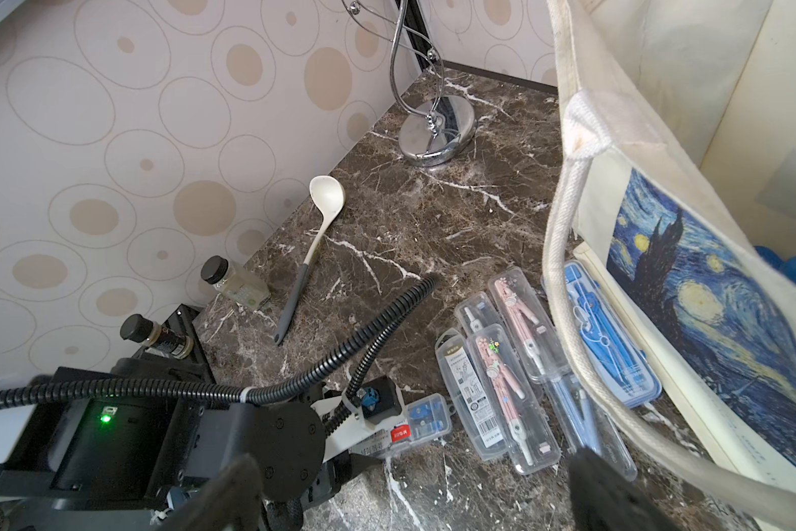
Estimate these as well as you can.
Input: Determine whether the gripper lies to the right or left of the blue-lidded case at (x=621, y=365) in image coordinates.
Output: left
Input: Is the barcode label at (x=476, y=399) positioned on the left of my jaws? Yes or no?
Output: no
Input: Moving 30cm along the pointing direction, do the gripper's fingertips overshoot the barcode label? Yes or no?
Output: yes
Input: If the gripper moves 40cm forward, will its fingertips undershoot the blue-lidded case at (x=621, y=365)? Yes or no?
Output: no
